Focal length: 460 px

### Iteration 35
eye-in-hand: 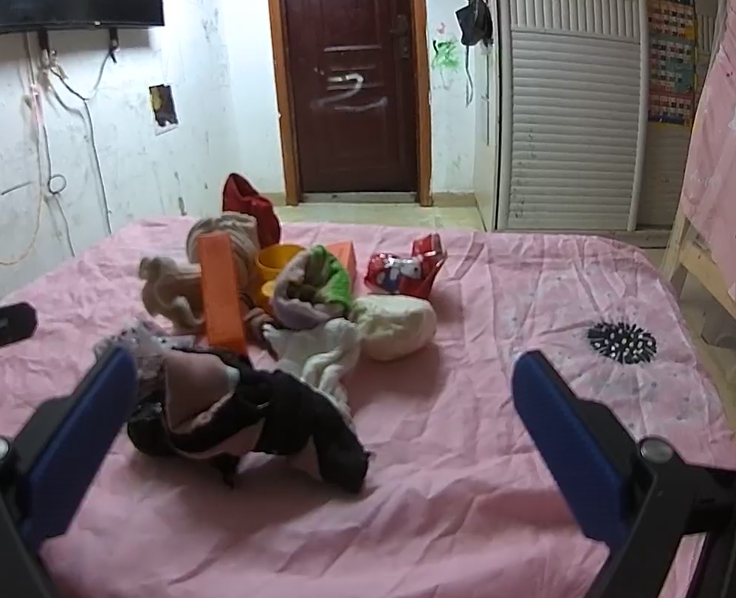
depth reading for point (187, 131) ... 78.1 in

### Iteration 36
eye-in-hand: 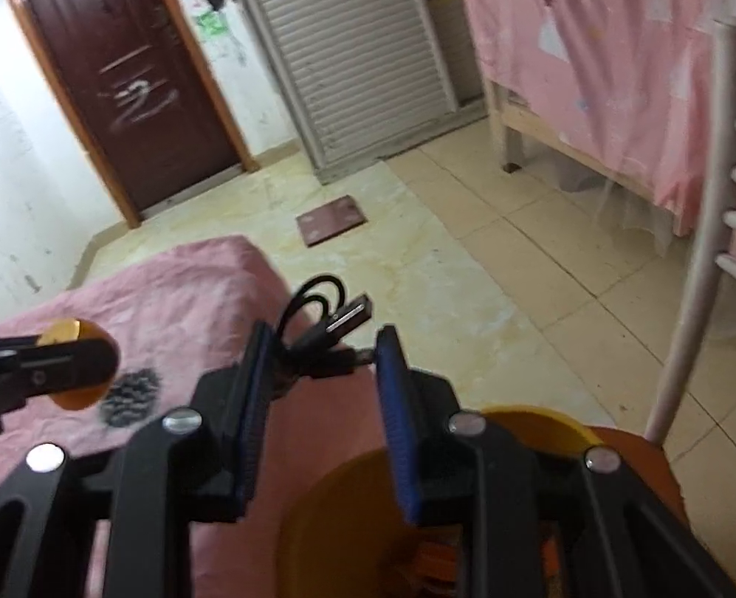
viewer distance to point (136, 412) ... 9.6 in
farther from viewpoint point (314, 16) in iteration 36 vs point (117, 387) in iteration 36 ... Point (314, 16) in iteration 36
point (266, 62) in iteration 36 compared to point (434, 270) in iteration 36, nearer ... Point (434, 270) in iteration 36
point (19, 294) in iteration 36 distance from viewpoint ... 64.1 in
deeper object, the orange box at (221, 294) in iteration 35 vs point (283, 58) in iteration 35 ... Point (283, 58) in iteration 35
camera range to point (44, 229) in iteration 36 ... 78.6 in
